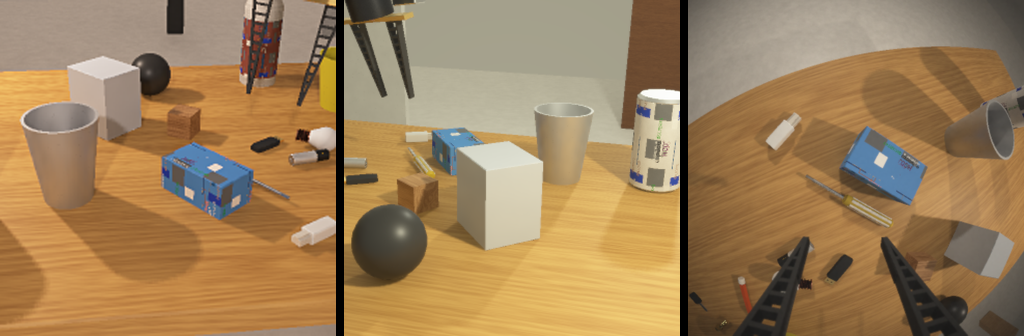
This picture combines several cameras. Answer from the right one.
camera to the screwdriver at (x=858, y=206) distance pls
About 8.0 inches from the camera.
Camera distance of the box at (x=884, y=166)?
I'd estimate 7.2 inches.
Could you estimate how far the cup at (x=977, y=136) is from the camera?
I'd estimate 6.9 inches.
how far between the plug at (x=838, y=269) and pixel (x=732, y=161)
Roughly 7.7 inches.
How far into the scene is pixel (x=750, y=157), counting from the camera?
Somewhere near 7.5 inches.
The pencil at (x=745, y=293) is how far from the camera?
I'd estimate 6.6 inches.
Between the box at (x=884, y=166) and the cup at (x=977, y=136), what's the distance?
Approximately 4.9 inches.
